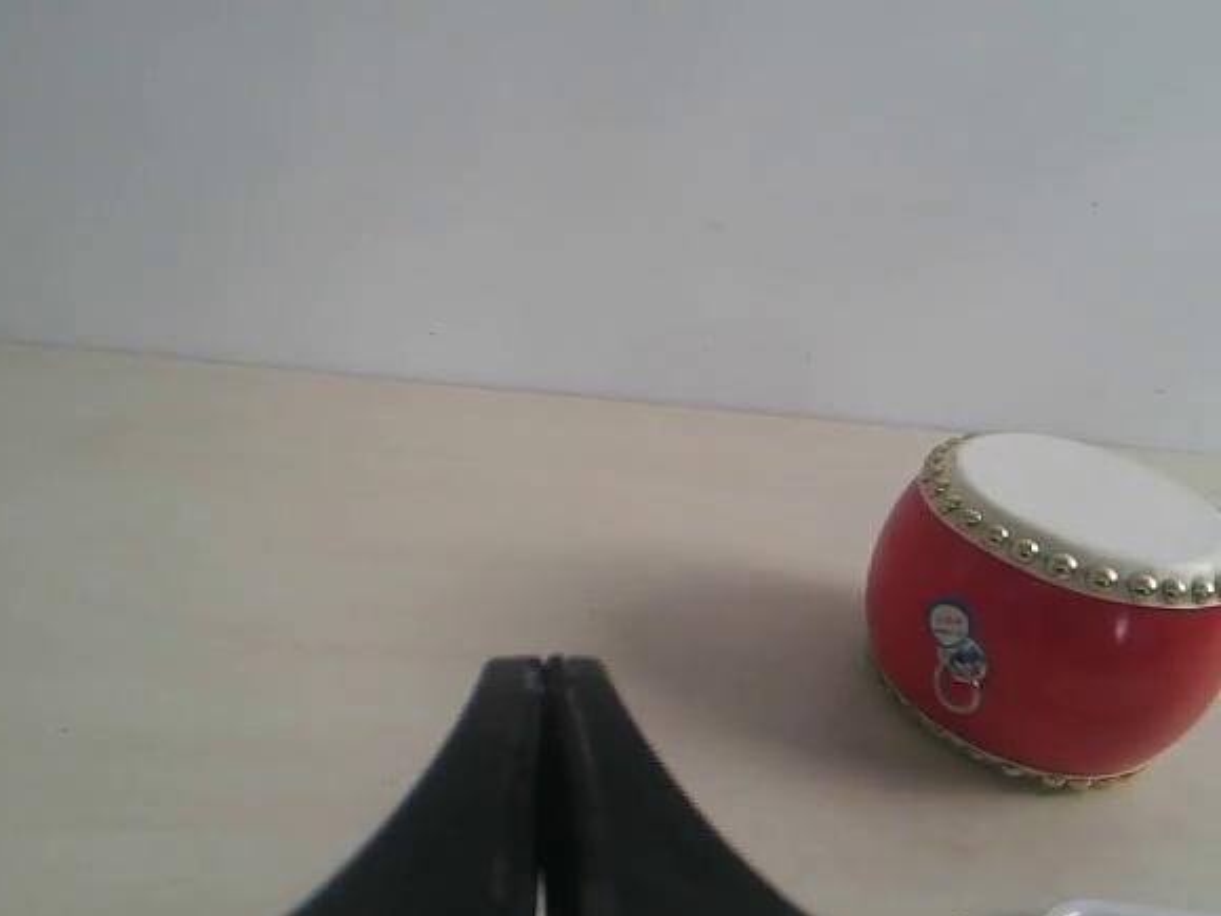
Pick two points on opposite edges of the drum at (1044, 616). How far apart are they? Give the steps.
True size: about 14.5 cm
Edge pixels: (1044, 436), (1044, 784)
Size in pixels = 784 - 436 = 348 px
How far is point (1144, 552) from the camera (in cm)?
37.8
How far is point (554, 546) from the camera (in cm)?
53.4
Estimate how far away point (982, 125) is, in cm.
63.0
